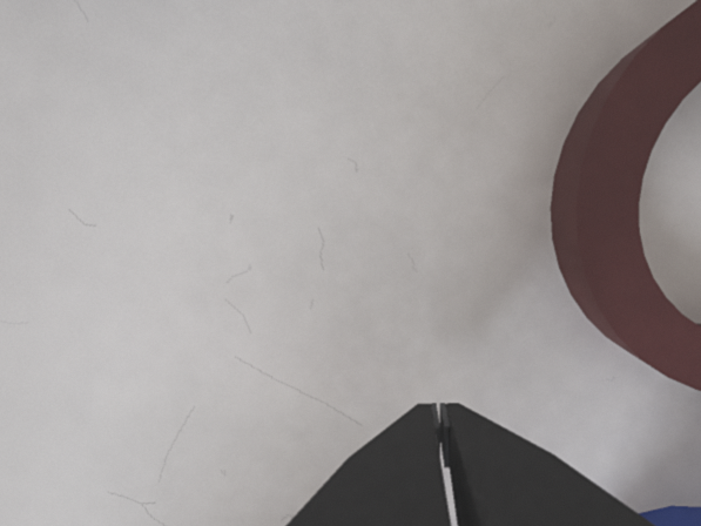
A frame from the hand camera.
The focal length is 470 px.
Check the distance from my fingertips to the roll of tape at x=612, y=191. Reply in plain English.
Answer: Measured from the fingertips, the roll of tape is 3.0 inches away.
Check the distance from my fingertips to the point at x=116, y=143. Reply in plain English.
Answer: Measured from the fingertips, the point at x=116, y=143 is 5.0 inches away.
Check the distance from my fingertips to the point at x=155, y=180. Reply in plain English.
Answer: Measured from the fingertips, the point at x=155, y=180 is 4.4 inches away.
